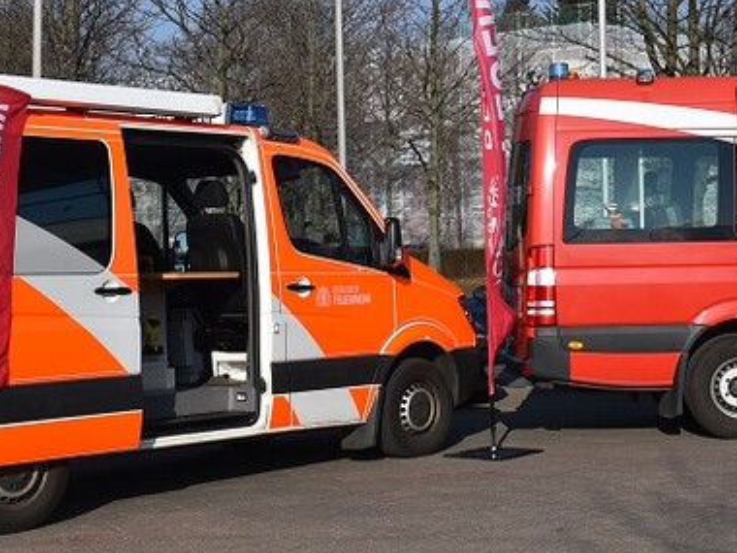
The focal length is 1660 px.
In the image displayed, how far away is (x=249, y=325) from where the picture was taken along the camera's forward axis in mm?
10614

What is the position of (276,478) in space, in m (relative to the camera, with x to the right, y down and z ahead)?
(-0.59, 1.33, 11.23)

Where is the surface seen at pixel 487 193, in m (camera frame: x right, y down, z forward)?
(0.79, -0.56, 11.07)

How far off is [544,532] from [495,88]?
341cm

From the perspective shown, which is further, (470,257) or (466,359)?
(470,257)

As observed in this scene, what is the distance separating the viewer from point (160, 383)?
419 inches

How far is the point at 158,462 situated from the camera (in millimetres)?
12385

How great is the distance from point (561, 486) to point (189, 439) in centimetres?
226

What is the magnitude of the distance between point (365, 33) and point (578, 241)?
92.8ft

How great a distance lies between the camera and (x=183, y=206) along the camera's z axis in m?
11.6

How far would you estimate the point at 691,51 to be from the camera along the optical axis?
23.1m

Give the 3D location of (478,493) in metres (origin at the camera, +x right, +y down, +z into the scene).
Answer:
(0.66, 1.30, 10.03)

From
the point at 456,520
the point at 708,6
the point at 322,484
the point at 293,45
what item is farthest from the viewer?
the point at 293,45

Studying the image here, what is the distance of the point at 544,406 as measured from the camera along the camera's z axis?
1517 centimetres

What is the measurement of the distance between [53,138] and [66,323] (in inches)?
40.1

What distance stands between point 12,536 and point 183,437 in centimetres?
122

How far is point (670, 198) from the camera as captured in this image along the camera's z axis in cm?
1163

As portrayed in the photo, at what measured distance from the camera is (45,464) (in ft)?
30.8

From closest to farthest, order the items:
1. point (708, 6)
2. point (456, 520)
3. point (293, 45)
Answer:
point (456, 520), point (708, 6), point (293, 45)

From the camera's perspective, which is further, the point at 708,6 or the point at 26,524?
the point at 708,6

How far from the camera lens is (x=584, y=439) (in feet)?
40.9

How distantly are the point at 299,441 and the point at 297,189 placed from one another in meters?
2.86

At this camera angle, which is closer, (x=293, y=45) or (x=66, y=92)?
(x=66, y=92)
